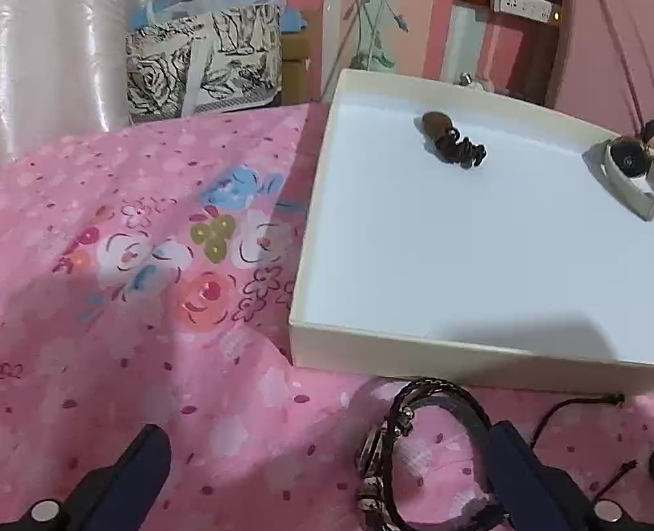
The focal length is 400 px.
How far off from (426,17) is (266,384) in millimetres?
916

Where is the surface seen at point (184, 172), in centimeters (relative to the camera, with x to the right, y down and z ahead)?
(-9.0, -6.1, 24.1)

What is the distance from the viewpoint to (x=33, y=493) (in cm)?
10.5

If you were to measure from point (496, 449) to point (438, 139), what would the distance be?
0.224 meters

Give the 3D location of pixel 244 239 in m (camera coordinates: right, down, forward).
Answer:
(-0.041, -0.014, 0.199)

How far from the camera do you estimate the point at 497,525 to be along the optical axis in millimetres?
120

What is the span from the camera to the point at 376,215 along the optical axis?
22.6 cm

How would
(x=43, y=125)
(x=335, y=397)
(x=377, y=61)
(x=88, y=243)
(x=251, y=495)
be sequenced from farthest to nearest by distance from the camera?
1. (x=377, y=61)
2. (x=43, y=125)
3. (x=88, y=243)
4. (x=335, y=397)
5. (x=251, y=495)

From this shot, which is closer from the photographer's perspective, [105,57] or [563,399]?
[563,399]

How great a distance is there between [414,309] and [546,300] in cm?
7.8

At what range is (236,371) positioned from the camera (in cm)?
15.7

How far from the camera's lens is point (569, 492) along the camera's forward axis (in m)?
0.065

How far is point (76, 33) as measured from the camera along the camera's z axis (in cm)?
27.9

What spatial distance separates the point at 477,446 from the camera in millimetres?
143

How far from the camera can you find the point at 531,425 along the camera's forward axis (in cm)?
14.8

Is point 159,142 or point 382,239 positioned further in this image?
point 159,142

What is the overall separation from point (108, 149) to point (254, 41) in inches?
11.26

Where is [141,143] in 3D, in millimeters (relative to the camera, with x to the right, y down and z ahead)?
(-138, -95, 271)

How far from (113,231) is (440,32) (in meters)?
0.891

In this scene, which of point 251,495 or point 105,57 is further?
point 105,57

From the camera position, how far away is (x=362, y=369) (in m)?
0.158

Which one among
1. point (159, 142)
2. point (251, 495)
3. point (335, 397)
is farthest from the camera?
point (159, 142)

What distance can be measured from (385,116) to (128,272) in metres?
0.223
